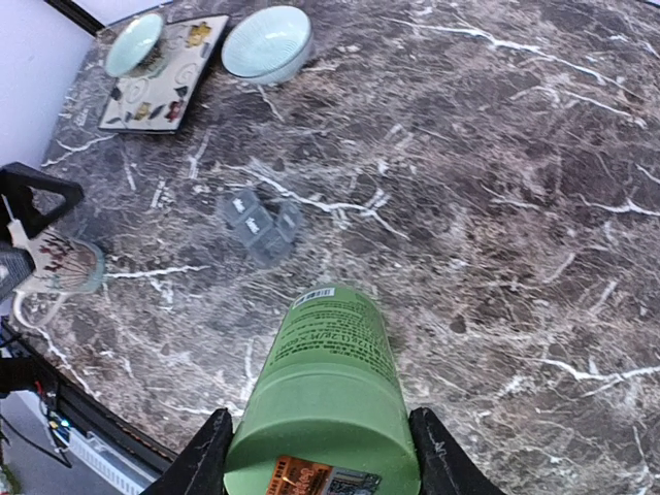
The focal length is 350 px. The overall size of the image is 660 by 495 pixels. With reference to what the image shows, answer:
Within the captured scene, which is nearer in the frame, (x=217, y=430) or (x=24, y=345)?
(x=217, y=430)

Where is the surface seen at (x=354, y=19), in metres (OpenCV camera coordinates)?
(0.044, -0.293, 0.386)

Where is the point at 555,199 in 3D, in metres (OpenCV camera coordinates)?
(0.223, -0.046, 0.283)

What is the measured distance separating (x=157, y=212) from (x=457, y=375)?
0.400 meters

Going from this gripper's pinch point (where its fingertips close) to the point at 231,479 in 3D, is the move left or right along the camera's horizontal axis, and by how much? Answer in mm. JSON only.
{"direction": "left", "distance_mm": 23}

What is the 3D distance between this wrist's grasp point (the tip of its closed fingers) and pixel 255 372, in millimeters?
276

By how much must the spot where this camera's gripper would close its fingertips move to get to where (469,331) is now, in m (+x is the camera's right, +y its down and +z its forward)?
(0.134, 0.023, 0.198)

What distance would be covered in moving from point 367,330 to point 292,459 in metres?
0.060

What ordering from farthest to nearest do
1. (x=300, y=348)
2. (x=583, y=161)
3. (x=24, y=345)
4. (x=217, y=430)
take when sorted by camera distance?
(x=24, y=345)
(x=583, y=161)
(x=300, y=348)
(x=217, y=430)

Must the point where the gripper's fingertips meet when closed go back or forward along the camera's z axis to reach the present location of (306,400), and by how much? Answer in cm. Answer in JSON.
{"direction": "back", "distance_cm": 1.9}

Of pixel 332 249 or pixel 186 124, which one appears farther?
pixel 186 124

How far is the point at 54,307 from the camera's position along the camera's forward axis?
484mm

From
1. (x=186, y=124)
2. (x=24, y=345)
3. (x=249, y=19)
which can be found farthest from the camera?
(x=24, y=345)

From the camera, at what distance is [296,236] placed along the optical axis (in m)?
0.360

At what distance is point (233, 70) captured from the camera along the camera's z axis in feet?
1.181

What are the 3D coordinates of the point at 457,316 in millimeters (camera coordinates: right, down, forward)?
(123, 61, 298)

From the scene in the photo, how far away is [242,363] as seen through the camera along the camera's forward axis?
0.356m

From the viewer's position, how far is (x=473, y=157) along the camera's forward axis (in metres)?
0.315

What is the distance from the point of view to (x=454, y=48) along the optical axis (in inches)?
13.32

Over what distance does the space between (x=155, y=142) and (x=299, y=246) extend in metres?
0.282

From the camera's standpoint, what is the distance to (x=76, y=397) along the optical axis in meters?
0.435

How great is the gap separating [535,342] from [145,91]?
611 millimetres

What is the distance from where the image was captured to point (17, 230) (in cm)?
22.2

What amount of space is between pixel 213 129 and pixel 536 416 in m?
0.482

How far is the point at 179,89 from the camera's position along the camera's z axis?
17.57 inches

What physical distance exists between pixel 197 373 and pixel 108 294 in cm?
19.0

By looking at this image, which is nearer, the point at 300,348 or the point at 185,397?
the point at 300,348
